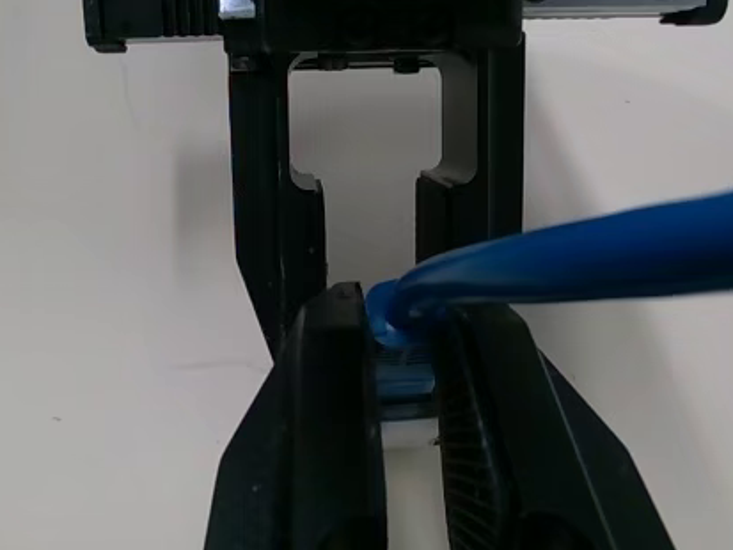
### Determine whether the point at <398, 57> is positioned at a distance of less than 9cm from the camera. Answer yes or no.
No.

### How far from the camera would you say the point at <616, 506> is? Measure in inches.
Maybe 2.5in.

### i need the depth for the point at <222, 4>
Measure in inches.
Close to 4.1in.

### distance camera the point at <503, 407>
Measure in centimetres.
Its depth is about 6.9cm.

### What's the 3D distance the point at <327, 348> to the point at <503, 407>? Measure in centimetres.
1.9cm or so.

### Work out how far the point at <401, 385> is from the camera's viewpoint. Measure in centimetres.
Roughly 9.9cm.

